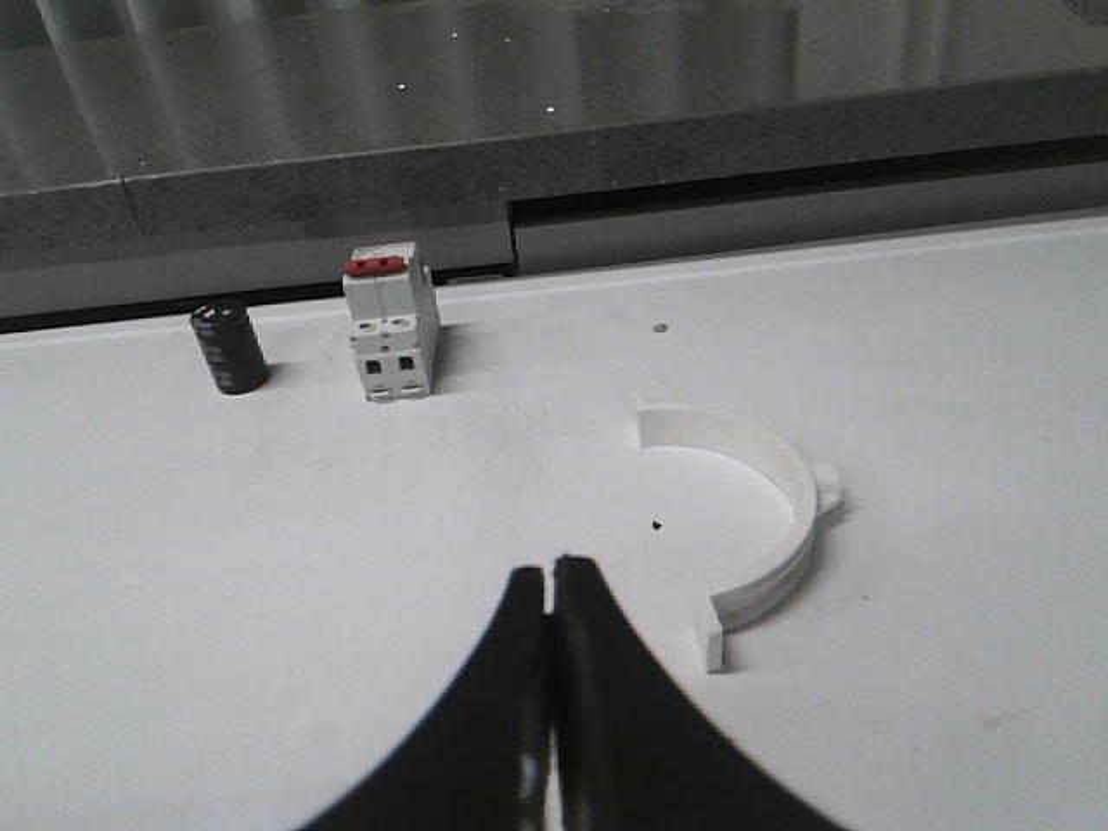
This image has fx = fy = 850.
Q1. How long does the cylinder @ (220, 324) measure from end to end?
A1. 5.3cm

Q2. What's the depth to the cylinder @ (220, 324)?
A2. 46.2cm

